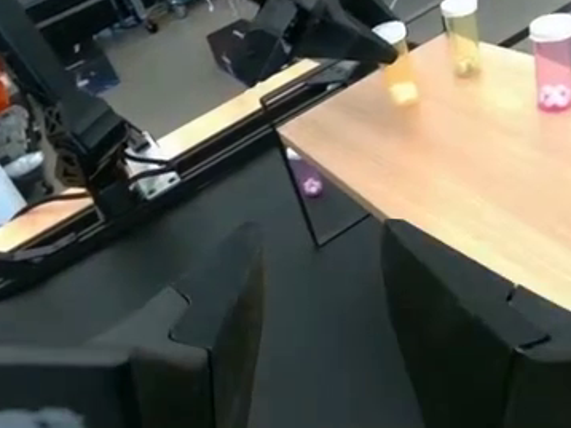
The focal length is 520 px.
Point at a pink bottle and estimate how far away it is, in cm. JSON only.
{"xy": [554, 27], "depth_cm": 32.4}
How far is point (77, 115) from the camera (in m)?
0.597
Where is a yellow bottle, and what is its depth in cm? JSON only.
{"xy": [391, 31], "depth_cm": 39.0}
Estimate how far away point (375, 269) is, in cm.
47.8
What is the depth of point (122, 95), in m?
3.321
